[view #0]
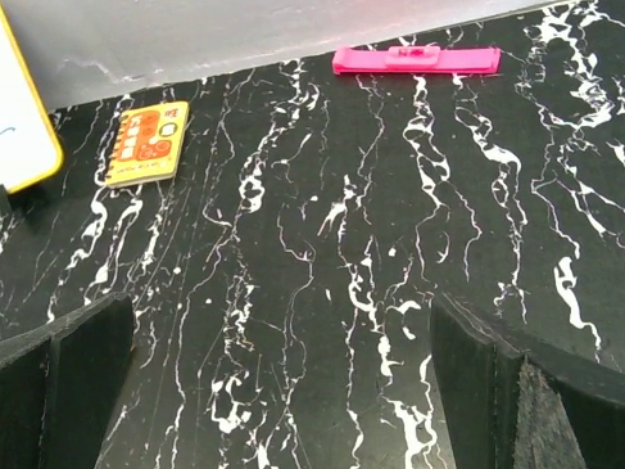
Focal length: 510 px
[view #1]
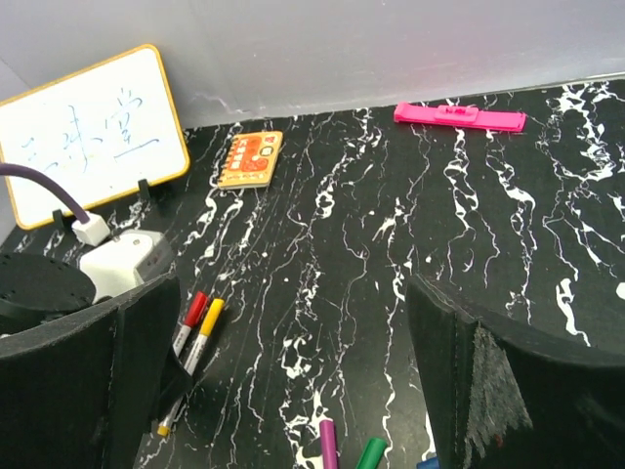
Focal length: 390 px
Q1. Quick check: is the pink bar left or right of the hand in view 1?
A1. right

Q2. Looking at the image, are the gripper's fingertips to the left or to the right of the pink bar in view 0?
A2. left

